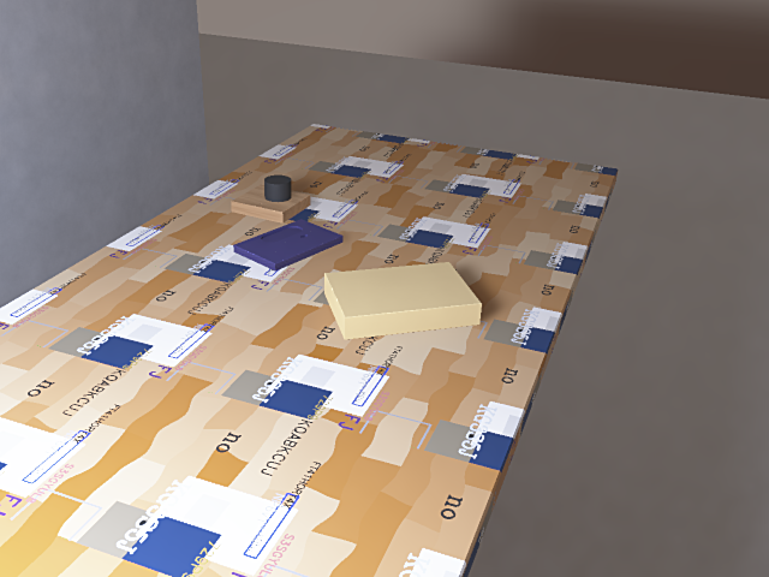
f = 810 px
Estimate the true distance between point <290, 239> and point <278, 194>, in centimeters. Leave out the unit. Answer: 13.1
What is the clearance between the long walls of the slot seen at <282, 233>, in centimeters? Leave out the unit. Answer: 2.8
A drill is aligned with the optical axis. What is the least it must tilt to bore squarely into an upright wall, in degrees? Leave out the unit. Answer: 28
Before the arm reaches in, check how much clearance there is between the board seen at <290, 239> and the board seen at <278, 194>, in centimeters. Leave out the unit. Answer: 2.6
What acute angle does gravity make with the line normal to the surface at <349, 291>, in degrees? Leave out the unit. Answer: 0
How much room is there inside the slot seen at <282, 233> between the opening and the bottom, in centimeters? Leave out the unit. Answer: 0.3
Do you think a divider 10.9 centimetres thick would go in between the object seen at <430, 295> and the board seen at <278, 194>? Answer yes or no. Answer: Yes.
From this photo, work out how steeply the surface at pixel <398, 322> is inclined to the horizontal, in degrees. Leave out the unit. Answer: 90
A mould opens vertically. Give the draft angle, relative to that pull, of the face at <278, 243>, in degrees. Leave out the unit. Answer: 85
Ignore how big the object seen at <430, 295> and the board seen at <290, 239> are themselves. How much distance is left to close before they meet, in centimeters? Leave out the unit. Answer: 9.2
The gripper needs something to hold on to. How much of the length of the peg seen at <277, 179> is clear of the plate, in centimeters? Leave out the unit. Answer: 3.0
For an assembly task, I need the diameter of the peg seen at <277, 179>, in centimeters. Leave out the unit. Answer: 4.2
